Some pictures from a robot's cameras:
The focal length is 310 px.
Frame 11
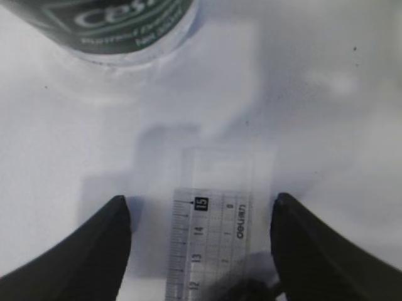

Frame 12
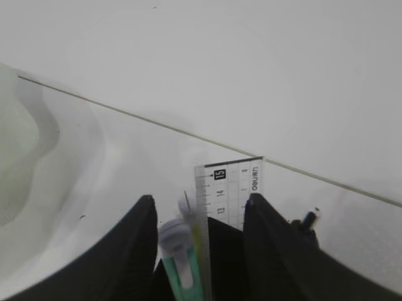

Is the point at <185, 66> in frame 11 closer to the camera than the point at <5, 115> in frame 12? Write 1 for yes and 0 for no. 1
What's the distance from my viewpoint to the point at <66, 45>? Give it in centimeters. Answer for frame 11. 8.9 cm
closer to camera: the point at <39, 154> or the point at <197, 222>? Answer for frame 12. The point at <197, 222>
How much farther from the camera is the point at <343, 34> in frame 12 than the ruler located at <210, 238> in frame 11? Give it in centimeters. 27.9 cm
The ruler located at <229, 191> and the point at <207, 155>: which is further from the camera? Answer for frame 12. The point at <207, 155>
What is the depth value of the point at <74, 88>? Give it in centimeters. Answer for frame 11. 12.6 cm
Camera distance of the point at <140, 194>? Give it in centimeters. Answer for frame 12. 26.7 cm
